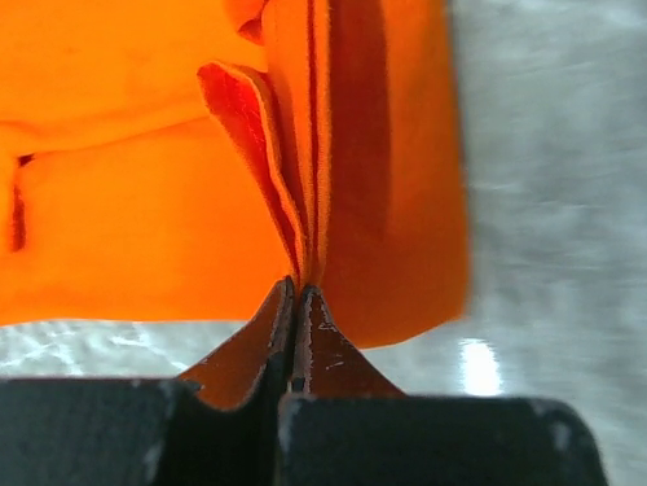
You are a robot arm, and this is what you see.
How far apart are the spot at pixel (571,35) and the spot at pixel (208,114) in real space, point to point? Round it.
16 cm

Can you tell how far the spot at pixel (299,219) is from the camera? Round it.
16 cm

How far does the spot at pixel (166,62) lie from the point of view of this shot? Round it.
26 cm

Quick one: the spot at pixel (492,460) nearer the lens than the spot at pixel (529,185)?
Yep

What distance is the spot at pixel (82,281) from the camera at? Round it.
30 cm

